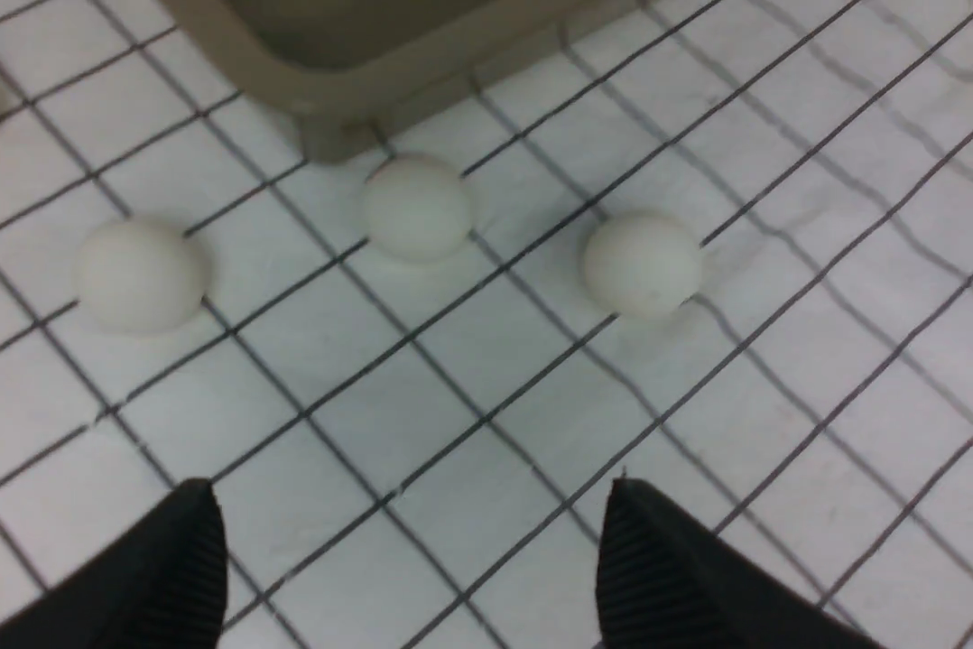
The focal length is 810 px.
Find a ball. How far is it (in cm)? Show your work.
Pixel: (642, 253)
Opposite edges: (583, 264), (702, 264)
Apparent size = 702 − 583 = 119 px
Actual size ≈ 4.2 cm
Distance from the camera = focal length × actual size ÷ apparent size = 810 × 4.2 ÷ 119 = 28.6 cm
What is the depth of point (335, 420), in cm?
28.2
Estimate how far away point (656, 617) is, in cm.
9.9
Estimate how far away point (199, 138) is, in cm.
31.7
